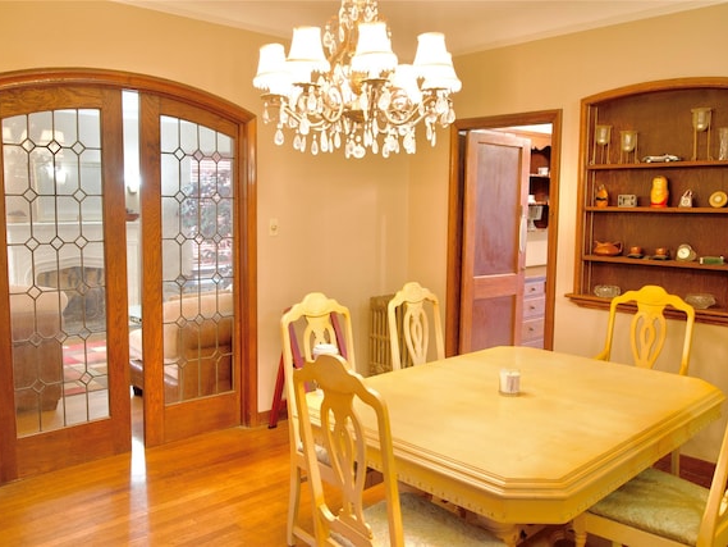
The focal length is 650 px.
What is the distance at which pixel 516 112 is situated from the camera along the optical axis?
4352 mm

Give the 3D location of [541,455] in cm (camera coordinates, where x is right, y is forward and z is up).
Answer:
(53, 194, -54)

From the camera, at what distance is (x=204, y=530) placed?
2.93 m

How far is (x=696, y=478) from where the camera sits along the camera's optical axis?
3615mm

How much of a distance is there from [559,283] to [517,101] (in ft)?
4.05

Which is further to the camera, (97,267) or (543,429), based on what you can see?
(97,267)

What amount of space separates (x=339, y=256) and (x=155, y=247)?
1388mm

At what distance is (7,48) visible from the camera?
3.11 meters

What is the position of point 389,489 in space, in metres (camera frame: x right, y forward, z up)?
(0.07, 1.73, -0.57)

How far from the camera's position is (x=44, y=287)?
3.40 m

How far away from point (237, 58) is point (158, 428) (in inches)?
91.2

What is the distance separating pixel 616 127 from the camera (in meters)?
4.05

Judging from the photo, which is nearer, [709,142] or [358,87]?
[358,87]

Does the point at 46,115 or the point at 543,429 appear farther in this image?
the point at 46,115

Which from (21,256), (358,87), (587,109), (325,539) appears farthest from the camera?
(587,109)

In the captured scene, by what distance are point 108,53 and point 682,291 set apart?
11.5 ft

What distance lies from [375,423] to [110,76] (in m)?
2.45

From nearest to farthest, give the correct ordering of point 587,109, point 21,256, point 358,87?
point 358,87 < point 21,256 < point 587,109

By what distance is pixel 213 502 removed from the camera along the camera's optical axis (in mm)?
3213

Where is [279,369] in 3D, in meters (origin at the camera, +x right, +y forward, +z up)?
(-0.57, 4.35, -0.64)

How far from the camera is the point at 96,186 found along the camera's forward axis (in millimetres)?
3536

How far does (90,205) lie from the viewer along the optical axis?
3.52 m

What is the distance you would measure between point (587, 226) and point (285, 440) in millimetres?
2324
